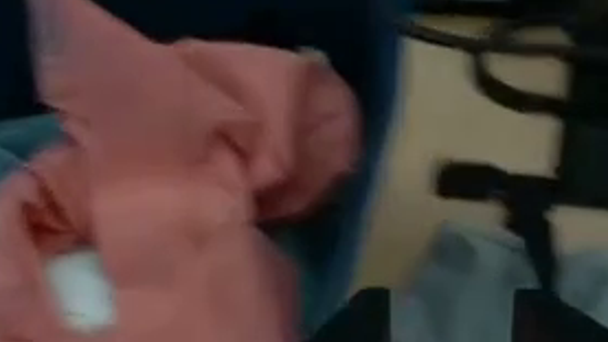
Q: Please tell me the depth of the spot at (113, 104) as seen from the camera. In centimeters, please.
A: 33.4 cm
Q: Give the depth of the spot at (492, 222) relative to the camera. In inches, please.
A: 20.6 in
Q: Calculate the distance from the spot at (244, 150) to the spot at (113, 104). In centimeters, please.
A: 6.2 cm
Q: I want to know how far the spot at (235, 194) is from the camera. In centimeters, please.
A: 32.3 cm
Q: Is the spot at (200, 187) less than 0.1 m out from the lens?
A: No
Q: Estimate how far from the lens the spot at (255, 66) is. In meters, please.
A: 0.344 m
